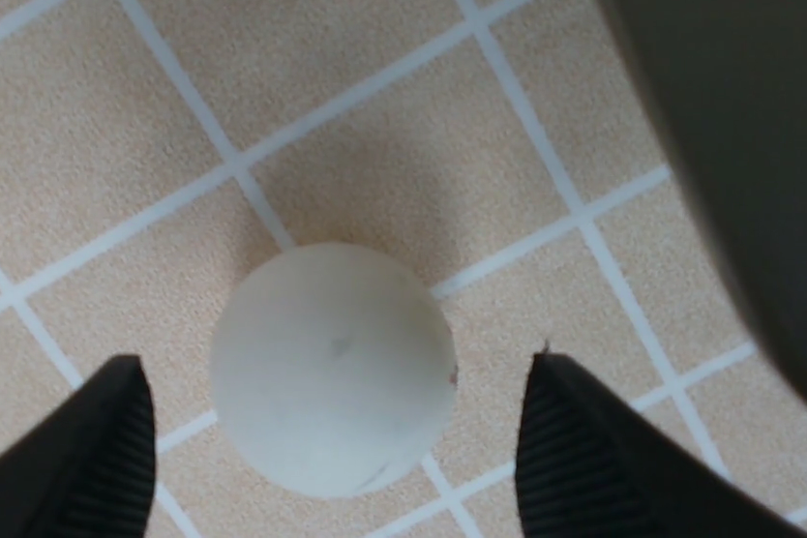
Operator: what is distance of the ball to the camera
A rough figure will do.
Robot: 12 cm.
Operator: More than 6 cm wide: is that true of the ball? Return a boolean.
Robot: False
